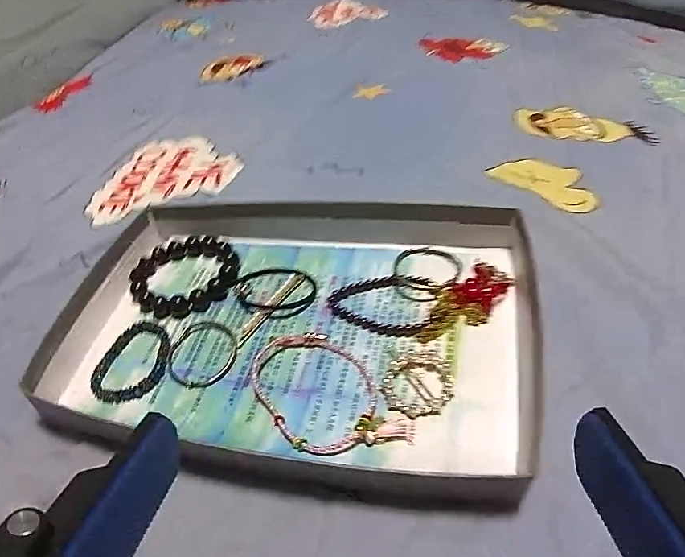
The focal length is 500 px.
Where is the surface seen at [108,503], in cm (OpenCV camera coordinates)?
(-4.3, 4.0, 7.6)

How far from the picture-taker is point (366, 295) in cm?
32.3

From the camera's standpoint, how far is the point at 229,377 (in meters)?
0.29

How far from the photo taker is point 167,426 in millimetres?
105

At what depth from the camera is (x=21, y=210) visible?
461mm

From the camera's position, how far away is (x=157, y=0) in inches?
41.05

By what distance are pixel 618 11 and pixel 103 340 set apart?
1096mm

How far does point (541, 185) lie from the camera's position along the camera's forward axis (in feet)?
1.28

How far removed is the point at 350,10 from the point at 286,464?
0.89 m

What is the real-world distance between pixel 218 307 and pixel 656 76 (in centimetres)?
67.1

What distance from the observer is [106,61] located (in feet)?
2.58

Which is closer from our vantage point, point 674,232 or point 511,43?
point 674,232

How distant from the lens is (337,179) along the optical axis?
1.394 ft

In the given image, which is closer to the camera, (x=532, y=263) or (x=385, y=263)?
(x=532, y=263)

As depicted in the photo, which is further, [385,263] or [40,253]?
[40,253]

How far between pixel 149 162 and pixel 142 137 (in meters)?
0.08

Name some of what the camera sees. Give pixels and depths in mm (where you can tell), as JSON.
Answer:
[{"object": "pink cord bracelet", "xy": [318, 390]}, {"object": "grey pillow", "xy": [18, 26], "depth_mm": 760}, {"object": "large black bead bracelet", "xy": [183, 278]}, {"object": "shallow grey tray", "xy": [527, 318]}]

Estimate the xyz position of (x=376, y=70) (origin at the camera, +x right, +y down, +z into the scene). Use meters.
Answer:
(0.043, -0.279, 0.623)
